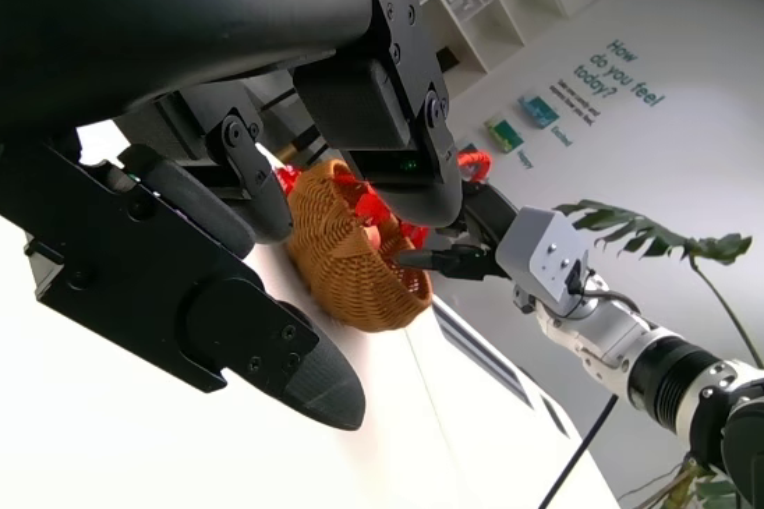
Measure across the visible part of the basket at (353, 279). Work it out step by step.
True span: about 17.1 cm
Edges: (308, 171), (395, 329)
Span in the image = sqrt((395 - 308)^2 + (329 - 171)^2) = 180 px
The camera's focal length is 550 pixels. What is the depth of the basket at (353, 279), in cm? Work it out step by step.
Depth = focal length * true span / span in the image = 550 * 17.1 / 180 = 52.2 cm
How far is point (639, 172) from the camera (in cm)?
297.3
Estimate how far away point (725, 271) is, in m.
2.484
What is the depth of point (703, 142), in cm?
285.5
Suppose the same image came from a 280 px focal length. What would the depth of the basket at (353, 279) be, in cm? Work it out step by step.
Depth = focal length * true span / span in the image = 280 * 17.1 / 180 = 26.6 cm
